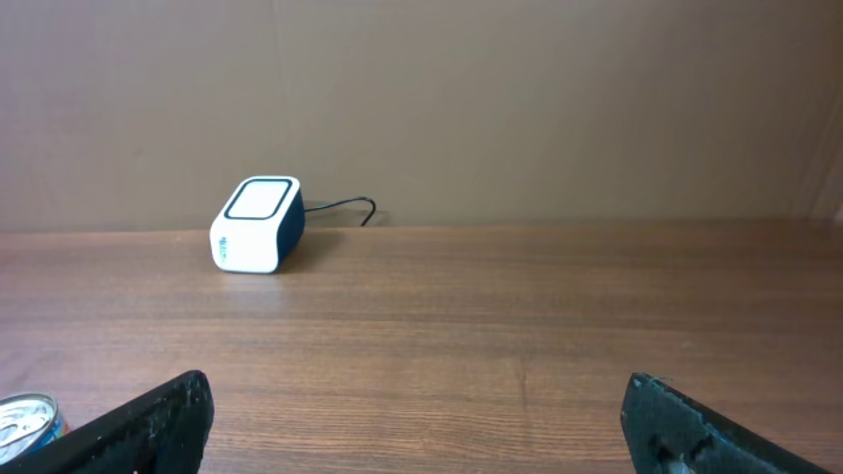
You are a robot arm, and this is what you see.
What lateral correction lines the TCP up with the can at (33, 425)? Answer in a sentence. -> In the left-right direction, the can at (33, 425) is displaced from the claw by 0.263 m to the left.
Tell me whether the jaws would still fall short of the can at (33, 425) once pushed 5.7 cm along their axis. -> yes
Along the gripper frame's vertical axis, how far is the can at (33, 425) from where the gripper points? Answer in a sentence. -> In the gripper's frame, the vertical correction needed to align with the can at (33, 425) is 0.167 m down.
